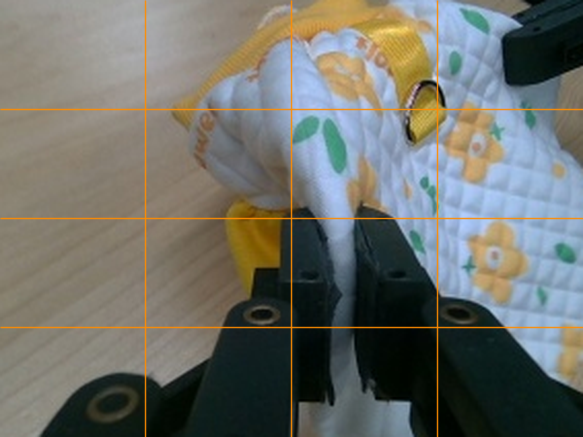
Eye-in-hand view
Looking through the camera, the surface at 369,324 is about 80 mm away.
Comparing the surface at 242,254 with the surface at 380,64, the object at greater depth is the surface at 242,254.
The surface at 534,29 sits 174 mm from the camera.
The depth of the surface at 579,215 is 180 mm.
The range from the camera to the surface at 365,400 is 101 mm.
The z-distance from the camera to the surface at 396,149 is 136 mm.
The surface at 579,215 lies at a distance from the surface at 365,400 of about 135 mm.
